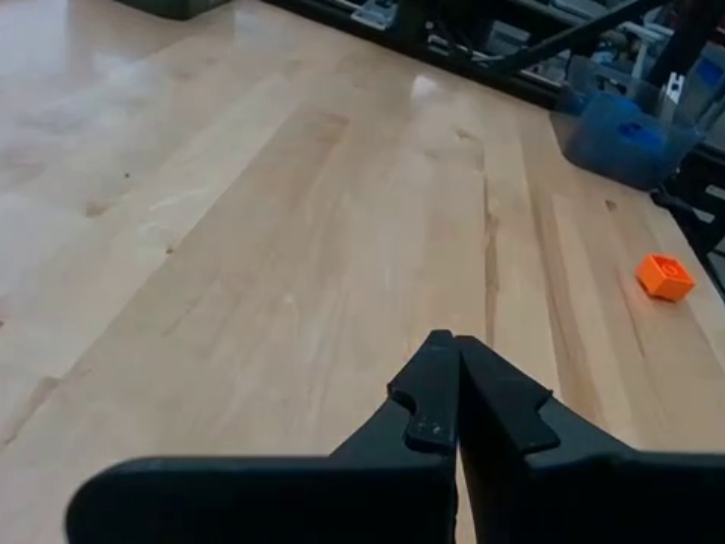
**how far away is the spot at column 358, row 296 from the camera in this shot**
29.5 centimetres, roughly.

**Give me the range from the camera to the spot at column 89, row 460.**
The camera is 18.9 centimetres from the spot at column 89, row 460.

**Estimate the distance between the camera and the spot at column 526, row 299.**
34.0 centimetres from the camera.

